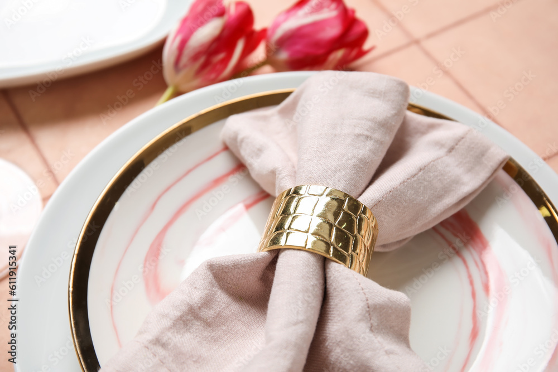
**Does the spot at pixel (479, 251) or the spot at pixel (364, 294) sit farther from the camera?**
the spot at pixel (479, 251)

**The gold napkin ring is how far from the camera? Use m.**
0.255 m

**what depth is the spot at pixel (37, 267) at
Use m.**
0.283 m

